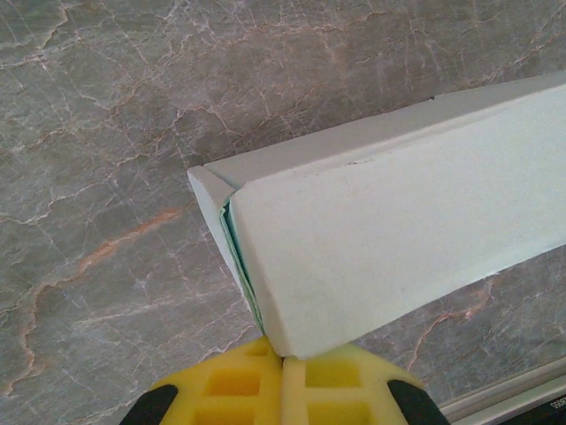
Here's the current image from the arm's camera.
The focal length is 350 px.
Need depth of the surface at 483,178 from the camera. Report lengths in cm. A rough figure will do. I'd estimate 9 cm.
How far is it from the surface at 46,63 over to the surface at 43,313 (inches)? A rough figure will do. About 5 in apart.
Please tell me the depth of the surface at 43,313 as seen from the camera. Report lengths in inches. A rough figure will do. Maybe 7 in.
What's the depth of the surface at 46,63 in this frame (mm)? Roughly 145 mm.
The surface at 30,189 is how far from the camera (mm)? Around 153 mm.
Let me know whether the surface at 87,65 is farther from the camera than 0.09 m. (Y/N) Y.
